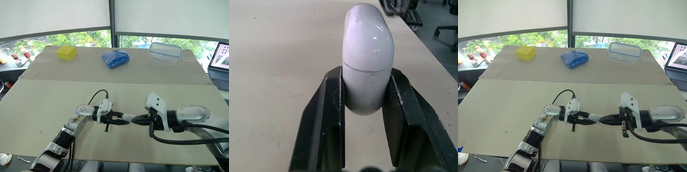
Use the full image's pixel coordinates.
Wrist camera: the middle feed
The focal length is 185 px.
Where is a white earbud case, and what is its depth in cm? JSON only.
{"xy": [367, 55], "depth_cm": 6.5}
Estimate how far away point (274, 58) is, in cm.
20.8
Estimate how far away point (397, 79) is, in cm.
7.4
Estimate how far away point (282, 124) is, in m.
0.14
